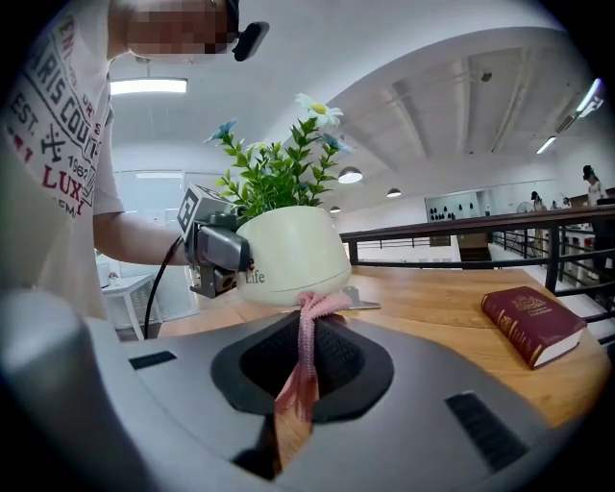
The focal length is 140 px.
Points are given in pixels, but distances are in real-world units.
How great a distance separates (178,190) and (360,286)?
9.049ft

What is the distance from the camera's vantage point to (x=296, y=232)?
4.32 inches

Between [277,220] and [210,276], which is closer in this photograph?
[277,220]

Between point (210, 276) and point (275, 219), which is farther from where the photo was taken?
point (210, 276)

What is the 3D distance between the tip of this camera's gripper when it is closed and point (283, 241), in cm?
5.5

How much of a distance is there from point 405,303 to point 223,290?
1.479ft

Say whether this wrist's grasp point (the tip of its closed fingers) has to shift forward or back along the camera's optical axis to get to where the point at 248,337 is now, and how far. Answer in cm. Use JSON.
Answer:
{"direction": "back", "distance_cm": 4.3}

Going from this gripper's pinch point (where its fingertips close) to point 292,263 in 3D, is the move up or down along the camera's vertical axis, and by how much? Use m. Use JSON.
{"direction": "up", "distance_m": 0.037}

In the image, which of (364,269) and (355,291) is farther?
(364,269)

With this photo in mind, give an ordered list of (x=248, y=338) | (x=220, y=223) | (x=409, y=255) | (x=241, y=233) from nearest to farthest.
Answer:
(x=248, y=338)
(x=241, y=233)
(x=220, y=223)
(x=409, y=255)

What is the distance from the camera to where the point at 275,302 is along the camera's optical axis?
0.355 ft

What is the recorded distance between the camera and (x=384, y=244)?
17.771 feet

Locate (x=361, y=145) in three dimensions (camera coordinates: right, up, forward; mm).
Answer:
(1436, 2608, 3378)

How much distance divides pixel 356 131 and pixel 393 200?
322.6cm

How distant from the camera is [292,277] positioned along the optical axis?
10.5 cm

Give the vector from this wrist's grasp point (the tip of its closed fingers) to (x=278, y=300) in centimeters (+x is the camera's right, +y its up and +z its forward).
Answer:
(-1.6, 0.8, 0.1)

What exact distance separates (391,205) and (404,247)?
171.6cm

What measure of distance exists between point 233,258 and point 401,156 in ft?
17.87

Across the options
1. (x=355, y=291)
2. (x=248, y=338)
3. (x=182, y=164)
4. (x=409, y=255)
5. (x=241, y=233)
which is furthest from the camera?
(x=409, y=255)

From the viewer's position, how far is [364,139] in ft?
10.53

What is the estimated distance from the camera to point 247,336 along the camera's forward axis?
0.210 feet

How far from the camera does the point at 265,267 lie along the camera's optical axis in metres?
0.11

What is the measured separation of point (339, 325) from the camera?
8.1cm

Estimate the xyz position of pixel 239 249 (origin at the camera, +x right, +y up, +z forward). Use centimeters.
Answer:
(-5.2, -0.5, 10.5)

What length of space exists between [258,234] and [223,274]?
10.0 centimetres

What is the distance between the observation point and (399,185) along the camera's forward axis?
15.217 ft

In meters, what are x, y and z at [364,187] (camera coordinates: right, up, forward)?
(2.231, 2.163, 5.378)
